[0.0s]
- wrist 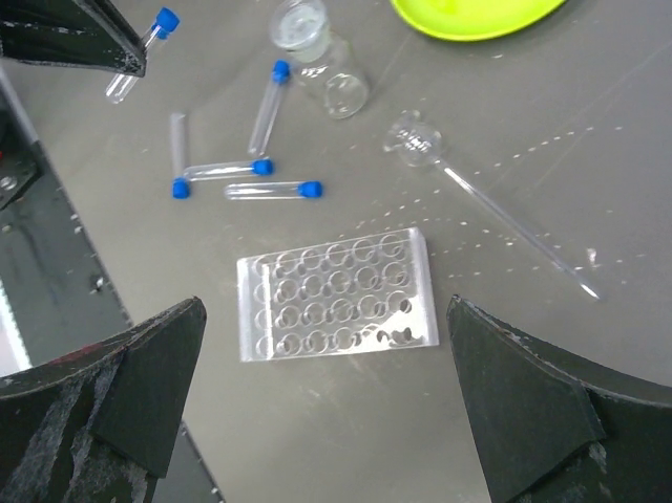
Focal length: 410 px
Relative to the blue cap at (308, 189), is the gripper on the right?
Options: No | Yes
Yes
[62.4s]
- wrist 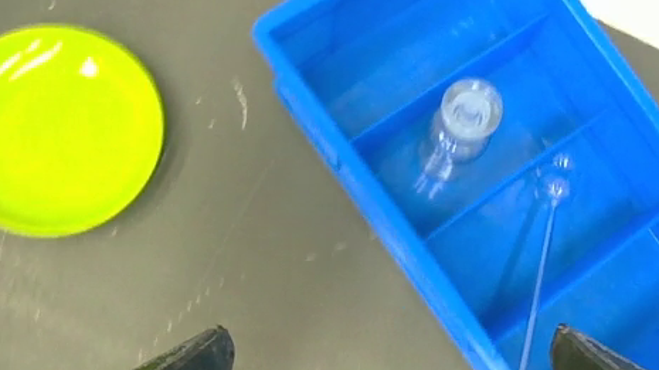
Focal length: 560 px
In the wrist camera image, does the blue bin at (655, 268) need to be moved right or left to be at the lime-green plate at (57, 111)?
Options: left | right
left
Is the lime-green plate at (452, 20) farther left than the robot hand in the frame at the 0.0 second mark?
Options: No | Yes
No
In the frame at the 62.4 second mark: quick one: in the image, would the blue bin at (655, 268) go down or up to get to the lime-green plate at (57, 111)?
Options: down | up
up
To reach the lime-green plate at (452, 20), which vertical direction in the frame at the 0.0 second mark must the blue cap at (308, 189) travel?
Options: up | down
up
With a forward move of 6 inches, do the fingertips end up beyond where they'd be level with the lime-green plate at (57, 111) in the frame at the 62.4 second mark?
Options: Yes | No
No
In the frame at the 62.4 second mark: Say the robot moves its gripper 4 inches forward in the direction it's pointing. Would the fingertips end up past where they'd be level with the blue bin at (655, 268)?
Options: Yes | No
No
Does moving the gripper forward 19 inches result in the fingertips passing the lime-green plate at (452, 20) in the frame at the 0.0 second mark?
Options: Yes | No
Yes
